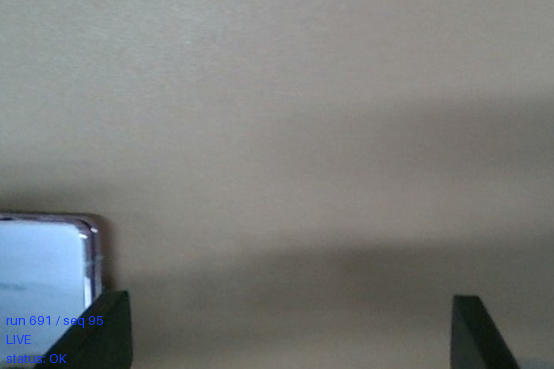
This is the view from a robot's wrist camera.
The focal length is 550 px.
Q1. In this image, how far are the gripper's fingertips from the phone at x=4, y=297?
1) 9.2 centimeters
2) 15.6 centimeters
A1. 2

